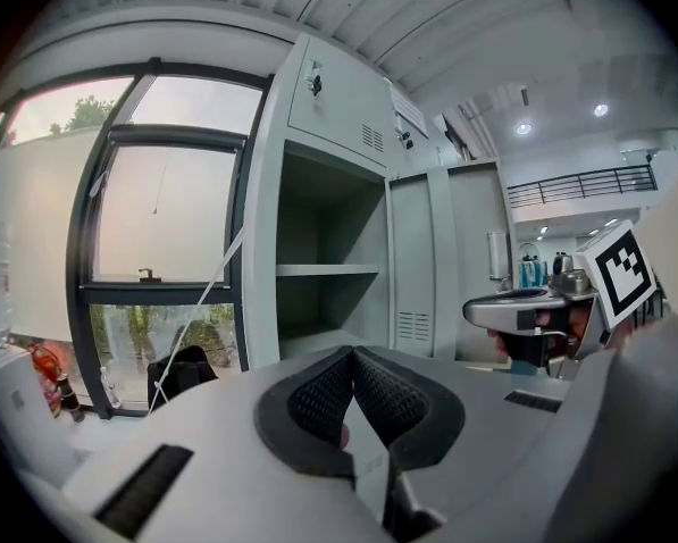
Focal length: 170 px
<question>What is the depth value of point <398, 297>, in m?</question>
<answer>Approximately 0.365 meters</answer>
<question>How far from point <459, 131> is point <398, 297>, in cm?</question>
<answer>Approximately 572.8 centimeters</answer>
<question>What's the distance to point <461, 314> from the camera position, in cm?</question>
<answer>Approximately 28.3 centimeters</answer>
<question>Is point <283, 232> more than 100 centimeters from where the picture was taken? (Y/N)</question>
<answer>N</answer>
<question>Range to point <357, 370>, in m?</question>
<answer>Approximately 0.096 meters</answer>
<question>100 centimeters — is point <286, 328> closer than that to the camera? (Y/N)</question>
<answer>Y</answer>
